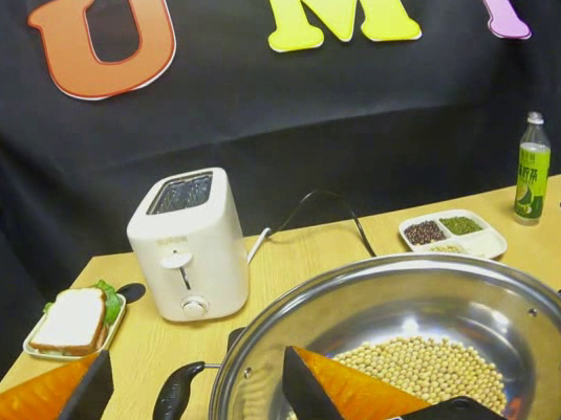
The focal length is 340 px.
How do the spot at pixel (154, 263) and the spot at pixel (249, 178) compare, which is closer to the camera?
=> The spot at pixel (154, 263)
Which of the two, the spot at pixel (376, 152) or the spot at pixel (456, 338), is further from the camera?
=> The spot at pixel (376, 152)
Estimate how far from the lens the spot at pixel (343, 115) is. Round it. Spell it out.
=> Sixty-two centimetres
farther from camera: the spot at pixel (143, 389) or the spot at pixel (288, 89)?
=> The spot at pixel (288, 89)
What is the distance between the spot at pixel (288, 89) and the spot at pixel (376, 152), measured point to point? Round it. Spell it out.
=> Twenty-two centimetres
